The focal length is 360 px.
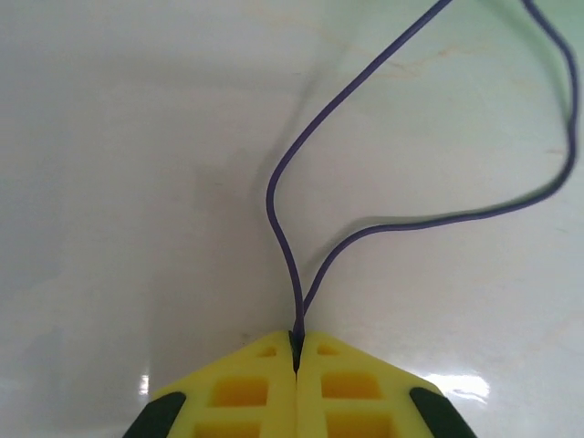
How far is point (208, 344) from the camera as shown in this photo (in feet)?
0.310

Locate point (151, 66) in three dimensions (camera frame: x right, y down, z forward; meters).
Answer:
(-0.034, -0.037, 0.087)

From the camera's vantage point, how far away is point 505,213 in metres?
0.100

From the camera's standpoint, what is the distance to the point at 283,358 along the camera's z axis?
77mm

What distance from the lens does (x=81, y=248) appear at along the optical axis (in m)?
0.089

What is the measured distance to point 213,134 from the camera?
0.090 meters

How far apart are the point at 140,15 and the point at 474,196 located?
0.098 metres

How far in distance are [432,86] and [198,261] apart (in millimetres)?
77

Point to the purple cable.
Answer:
(271,195)

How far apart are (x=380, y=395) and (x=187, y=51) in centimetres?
8.7

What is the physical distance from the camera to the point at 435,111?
9.5 centimetres

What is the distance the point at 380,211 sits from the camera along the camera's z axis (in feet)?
0.316

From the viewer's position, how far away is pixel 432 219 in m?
0.098

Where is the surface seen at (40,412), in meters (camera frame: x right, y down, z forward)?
(-0.065, 0.050, 0.091)

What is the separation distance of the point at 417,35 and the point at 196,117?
6.1 centimetres
